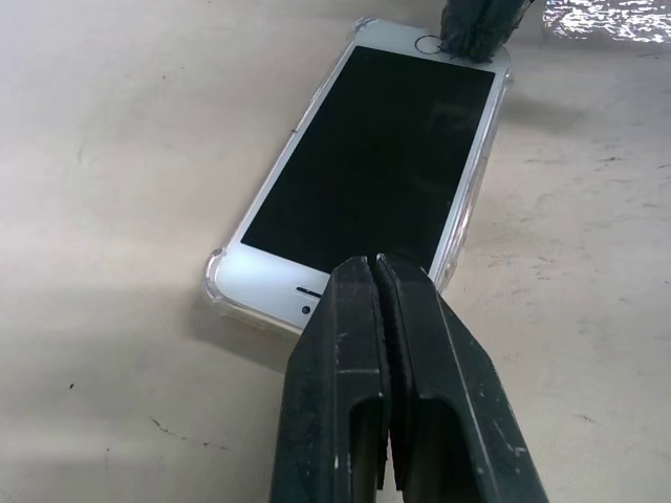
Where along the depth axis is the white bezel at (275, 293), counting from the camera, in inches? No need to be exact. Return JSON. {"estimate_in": 4}
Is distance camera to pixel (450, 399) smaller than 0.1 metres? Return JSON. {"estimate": true}
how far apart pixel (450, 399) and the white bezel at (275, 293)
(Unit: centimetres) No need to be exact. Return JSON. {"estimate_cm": 6}
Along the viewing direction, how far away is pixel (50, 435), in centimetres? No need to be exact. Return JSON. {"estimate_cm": 9}
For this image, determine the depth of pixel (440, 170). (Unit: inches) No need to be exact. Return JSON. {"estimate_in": 5}
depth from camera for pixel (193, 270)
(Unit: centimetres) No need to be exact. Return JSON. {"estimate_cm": 12}
